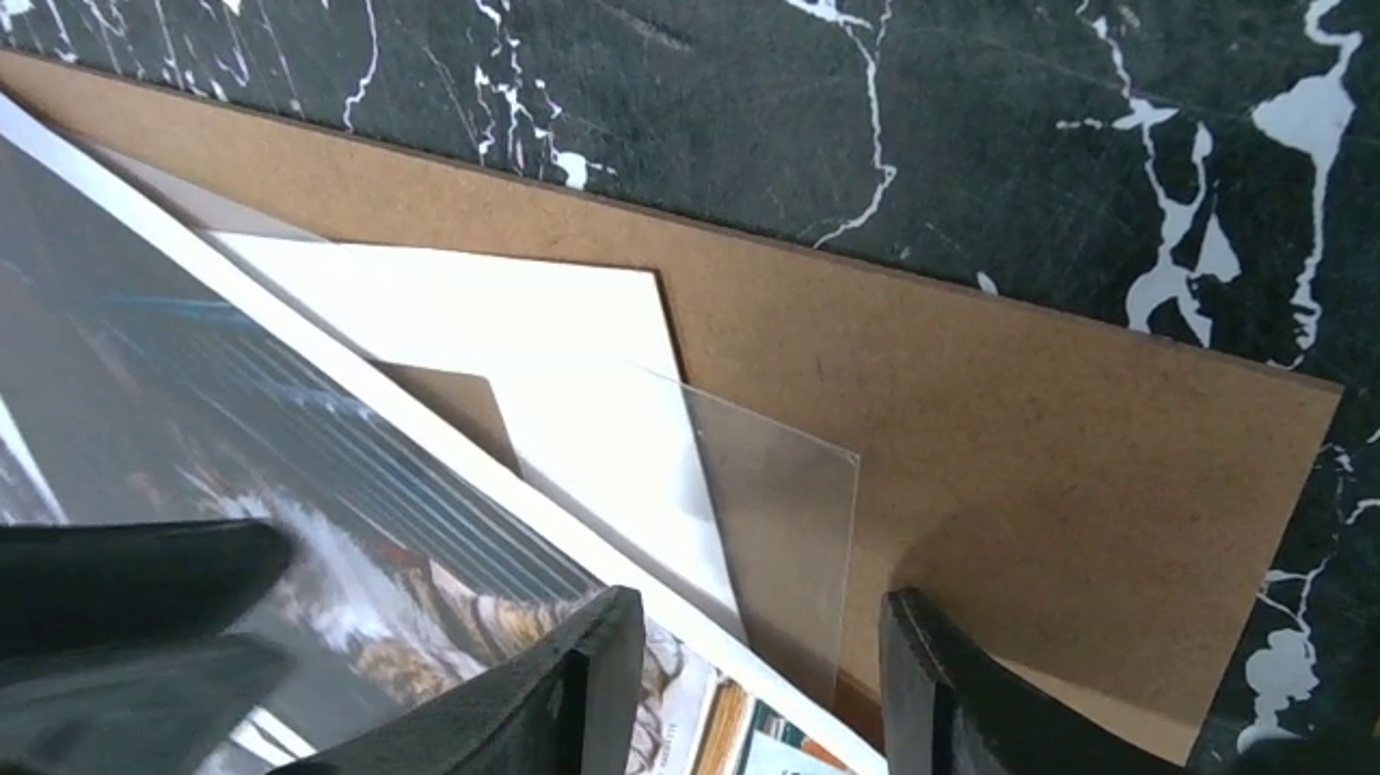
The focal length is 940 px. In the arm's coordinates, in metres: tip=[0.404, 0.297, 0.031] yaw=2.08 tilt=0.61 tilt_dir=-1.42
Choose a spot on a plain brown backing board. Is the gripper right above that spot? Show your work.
Plain brown backing board: at (1087, 454)
Spot straight below the gripper: (798, 560)
Gap right in the image ≈ 0.042 m
Gap up in the image ≈ 0.038 m
Image right, in the arm's axes = (cos(yaw), sin(yaw)) = (cos(2.08), sin(2.08)) = (-0.487, 0.873)
Image up, in the arm's axes = (-sin(yaw), cos(yaw)) = (-0.873, -0.487)
Move = gap right * image right + gap up * image up = 0.042 * (-0.487, 0.873) + 0.038 * (-0.873, -0.487) = (-0.054, 0.018) m
Target = tip + move = (0.404, 0.297) + (-0.054, 0.018) = (0.350, 0.315) m
Distance to move = sqrt((-0.054)^2 + 0.018^2) = 0.057 m
Lined up (within 0.02 m)? 0.057 >= 0.02, so no
